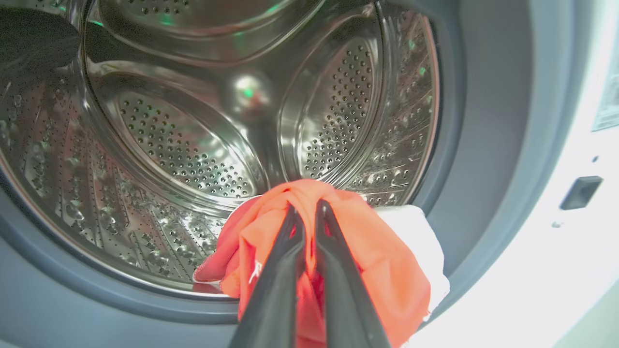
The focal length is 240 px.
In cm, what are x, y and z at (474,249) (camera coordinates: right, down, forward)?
(10.1, 3.8, 14.3)

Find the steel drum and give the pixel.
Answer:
[183, 145]

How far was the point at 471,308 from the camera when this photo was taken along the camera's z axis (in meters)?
0.183

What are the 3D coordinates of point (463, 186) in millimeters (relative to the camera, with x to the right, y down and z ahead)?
(85, -1, 130)

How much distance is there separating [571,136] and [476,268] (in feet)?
0.308

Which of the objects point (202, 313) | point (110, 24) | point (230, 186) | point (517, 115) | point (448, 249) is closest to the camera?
point (517, 115)

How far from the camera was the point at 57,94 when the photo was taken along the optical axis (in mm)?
314

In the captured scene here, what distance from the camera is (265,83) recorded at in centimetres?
41.6

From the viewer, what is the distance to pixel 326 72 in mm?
401

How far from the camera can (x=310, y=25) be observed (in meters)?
0.361

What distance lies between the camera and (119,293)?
208 mm

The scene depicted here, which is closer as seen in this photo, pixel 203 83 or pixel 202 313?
pixel 202 313

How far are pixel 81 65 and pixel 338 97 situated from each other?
16.13 inches

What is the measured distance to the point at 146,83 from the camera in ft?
1.321

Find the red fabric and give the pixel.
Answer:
[377, 251]

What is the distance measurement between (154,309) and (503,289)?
299mm

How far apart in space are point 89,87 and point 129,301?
361 mm

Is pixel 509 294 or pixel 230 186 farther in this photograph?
pixel 230 186

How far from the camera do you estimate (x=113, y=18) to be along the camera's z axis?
32.7 centimetres
